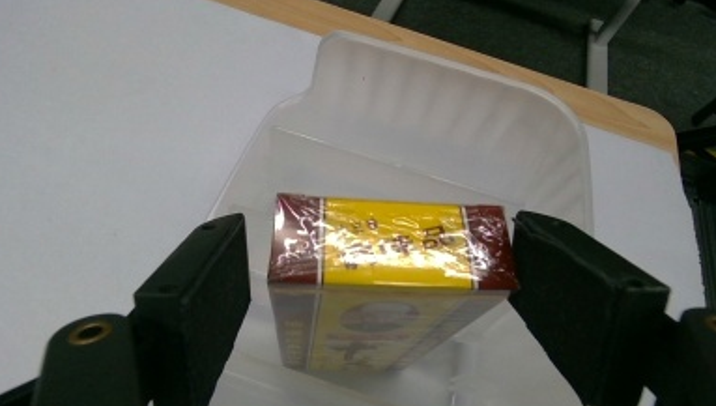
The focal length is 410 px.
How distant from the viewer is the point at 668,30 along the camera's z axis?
172.2cm

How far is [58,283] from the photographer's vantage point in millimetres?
201

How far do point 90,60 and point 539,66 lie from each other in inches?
59.42

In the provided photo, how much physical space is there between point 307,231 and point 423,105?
0.433 feet

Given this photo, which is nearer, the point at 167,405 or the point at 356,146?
the point at 167,405

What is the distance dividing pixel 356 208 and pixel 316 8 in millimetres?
332

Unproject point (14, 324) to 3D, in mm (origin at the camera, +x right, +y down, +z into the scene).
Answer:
(-166, 59, 188)

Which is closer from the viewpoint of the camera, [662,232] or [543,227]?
[543,227]

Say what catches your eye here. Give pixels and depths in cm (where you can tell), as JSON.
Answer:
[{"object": "box", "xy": [389, 257], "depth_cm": 9.6}, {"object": "clear plastic tray", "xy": [455, 107]}]

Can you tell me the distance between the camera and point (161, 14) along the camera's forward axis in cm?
31.5

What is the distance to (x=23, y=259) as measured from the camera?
0.670ft

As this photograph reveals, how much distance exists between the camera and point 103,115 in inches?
10.17

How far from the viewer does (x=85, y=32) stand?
0.292 m

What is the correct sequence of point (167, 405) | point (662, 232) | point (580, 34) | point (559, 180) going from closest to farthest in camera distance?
point (167, 405) → point (559, 180) → point (662, 232) → point (580, 34)

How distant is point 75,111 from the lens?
25.7 centimetres

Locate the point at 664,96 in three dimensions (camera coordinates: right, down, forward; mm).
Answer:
(1094, -380, 1481)

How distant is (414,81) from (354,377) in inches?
5.84

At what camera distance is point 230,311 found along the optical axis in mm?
80
